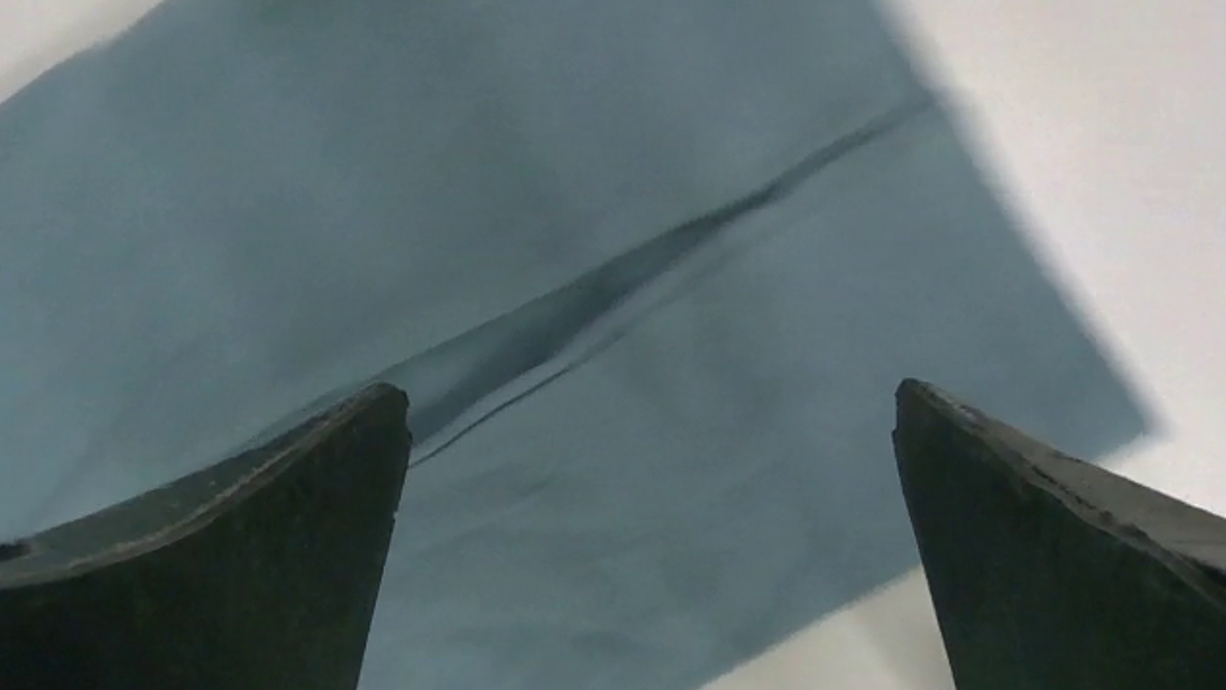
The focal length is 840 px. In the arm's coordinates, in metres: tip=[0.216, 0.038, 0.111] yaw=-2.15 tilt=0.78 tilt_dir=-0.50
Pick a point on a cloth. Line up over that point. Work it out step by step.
Cloth: at (518, 156)
Spot straight below the gripper: (677, 329)
Gap right in the image ≈ -0.047 m
Gap up in the image ≈ 0.050 m
Image right, in the arm's axes = (cos(yaw), sin(yaw)) = (cos(-2.15), sin(-2.15)) = (-0.547, -0.837)
Image up, in the arm's axes = (-sin(yaw), cos(yaw)) = (0.837, -0.547)
Move = gap right × image right + gap up × image up = -0.047 × (-0.547, -0.837) + 0.050 × (0.837, -0.547) = (0.068, 0.012) m
Target = tip + move = (0.216, 0.038) + (0.068, 0.012) = (0.284, 0.050) m
Length of the move = √(0.068² + 0.012²) = 0.069 m
Lined up already (within 0.02 m)? 0.069 ≥ 0.02, so no
